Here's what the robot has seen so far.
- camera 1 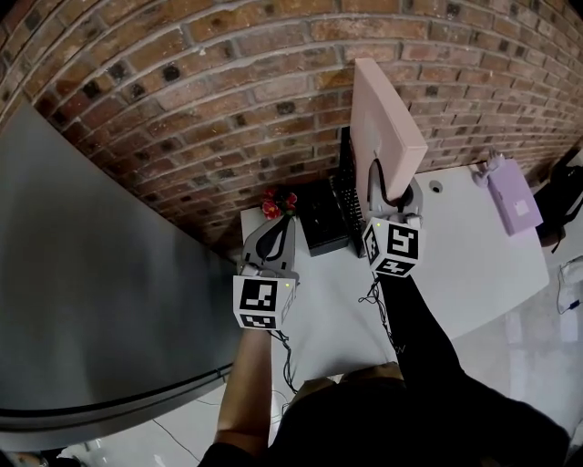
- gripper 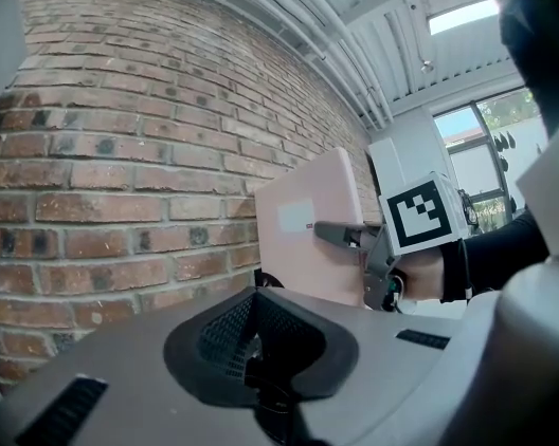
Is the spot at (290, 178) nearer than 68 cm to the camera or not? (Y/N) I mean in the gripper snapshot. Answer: Y.
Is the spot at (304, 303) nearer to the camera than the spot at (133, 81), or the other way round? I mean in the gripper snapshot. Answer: The spot at (304, 303).
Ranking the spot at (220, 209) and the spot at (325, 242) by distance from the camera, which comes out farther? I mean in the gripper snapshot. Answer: The spot at (220, 209).
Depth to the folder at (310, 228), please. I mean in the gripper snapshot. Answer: 28.9 cm.
